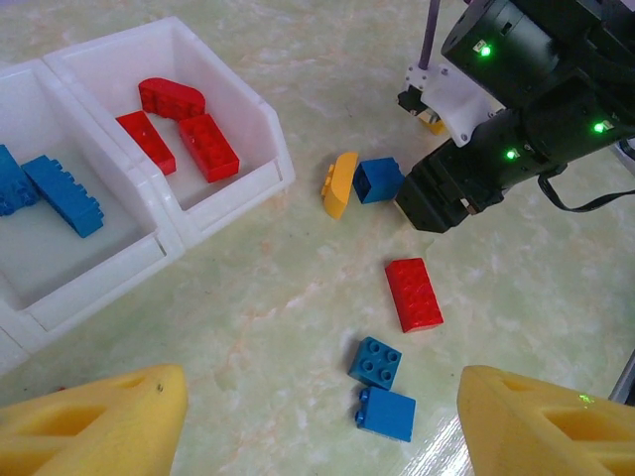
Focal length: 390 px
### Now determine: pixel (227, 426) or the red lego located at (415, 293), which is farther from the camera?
The red lego located at (415, 293).

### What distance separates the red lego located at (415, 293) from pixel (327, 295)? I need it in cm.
7.8 cm.

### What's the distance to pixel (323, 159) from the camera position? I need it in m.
0.421 m.

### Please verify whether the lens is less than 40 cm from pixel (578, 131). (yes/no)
Yes.

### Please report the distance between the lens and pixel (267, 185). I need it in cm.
34.6 cm.

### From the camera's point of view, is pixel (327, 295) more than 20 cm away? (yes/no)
Yes.

